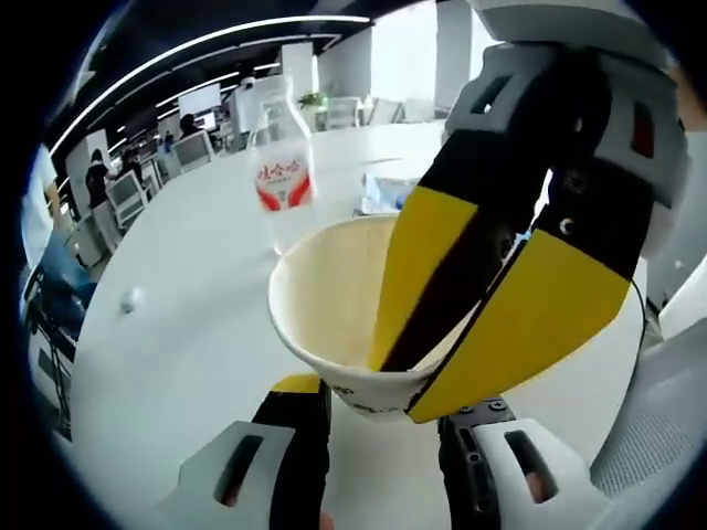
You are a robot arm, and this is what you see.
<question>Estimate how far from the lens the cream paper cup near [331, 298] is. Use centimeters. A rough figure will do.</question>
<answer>The depth is 10 cm.</answer>
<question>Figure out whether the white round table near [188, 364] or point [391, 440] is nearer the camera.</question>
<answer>Point [391, 440] sits closer.</answer>
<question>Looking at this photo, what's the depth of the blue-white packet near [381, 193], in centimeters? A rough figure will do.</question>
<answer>I'd say 32 cm.</answer>
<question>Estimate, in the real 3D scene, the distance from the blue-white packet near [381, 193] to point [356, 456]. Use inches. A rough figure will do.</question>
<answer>12 in</answer>
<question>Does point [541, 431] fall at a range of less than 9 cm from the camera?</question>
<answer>Yes</answer>
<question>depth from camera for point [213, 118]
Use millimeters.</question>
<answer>I'd estimate 2096 mm.</answer>
